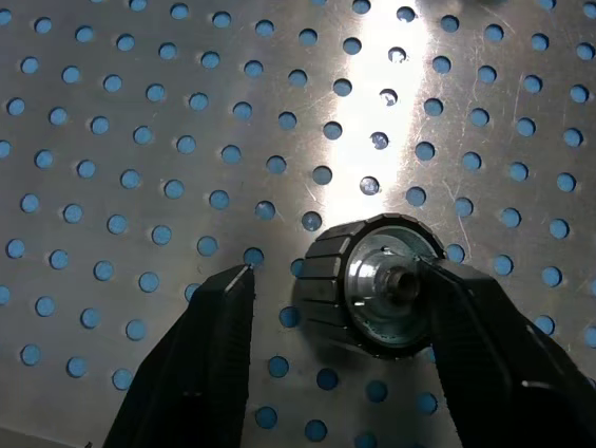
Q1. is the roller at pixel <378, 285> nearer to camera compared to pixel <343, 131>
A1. yes

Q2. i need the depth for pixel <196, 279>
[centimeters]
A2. 14.4 cm

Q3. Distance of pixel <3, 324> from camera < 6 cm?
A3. no

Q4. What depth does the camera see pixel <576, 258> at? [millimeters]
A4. 146 mm

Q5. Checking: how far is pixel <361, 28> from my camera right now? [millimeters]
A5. 159 mm

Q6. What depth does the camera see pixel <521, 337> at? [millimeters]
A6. 70 mm

